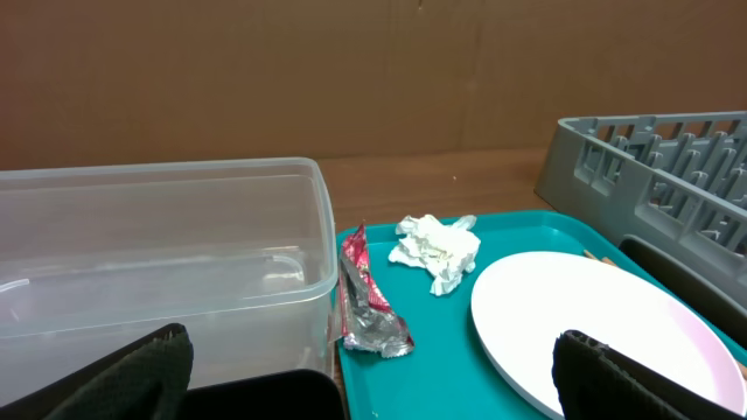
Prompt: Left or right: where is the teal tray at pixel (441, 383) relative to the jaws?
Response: right

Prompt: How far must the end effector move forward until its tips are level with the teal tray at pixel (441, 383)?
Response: 11.9 cm

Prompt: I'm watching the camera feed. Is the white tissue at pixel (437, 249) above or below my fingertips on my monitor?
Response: above

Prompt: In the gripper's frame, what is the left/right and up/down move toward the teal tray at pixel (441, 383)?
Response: right: 4.9 cm; down: 15.8 cm

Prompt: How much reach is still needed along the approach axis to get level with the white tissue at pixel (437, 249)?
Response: 24.7 cm

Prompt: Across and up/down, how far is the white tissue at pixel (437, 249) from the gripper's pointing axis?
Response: right: 6.1 cm; down: 12.5 cm

